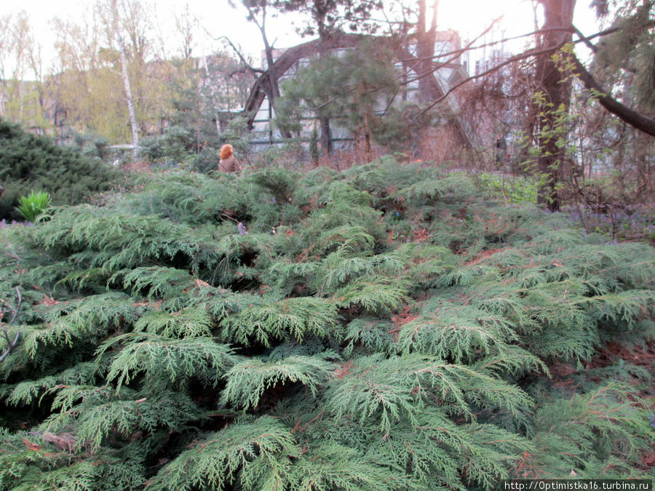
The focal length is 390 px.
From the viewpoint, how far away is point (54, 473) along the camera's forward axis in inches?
46.9

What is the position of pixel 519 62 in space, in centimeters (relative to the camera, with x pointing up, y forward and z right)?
(243, 517, 255)

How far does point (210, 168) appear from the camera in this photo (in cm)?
1407

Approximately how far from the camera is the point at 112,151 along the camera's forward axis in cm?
1595

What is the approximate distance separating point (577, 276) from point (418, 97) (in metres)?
10.6

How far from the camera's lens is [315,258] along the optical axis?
2365 millimetres

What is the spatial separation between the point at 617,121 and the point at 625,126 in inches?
7.3

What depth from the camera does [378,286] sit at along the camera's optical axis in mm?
1835

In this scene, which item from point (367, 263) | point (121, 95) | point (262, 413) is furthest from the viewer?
point (121, 95)

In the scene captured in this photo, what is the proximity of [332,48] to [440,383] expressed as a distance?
38.0 feet

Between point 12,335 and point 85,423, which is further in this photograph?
point 12,335

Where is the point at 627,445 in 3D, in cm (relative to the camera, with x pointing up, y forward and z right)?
(-88, 172, 132)

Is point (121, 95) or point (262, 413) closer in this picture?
point (262, 413)

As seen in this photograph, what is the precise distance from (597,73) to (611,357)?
4607 mm

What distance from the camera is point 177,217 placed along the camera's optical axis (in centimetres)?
329

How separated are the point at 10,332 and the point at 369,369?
5.34 ft

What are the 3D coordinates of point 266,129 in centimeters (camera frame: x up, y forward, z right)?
(561, 1889, -295)

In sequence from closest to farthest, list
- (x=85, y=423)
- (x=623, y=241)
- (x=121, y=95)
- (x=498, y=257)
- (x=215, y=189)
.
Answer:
(x=85, y=423) < (x=498, y=257) < (x=215, y=189) < (x=623, y=241) < (x=121, y=95)

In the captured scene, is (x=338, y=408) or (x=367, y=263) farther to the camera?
(x=367, y=263)

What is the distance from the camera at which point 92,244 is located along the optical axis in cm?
248

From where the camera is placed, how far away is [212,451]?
1268mm

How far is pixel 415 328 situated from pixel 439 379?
11.4 inches

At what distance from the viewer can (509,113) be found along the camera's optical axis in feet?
18.1
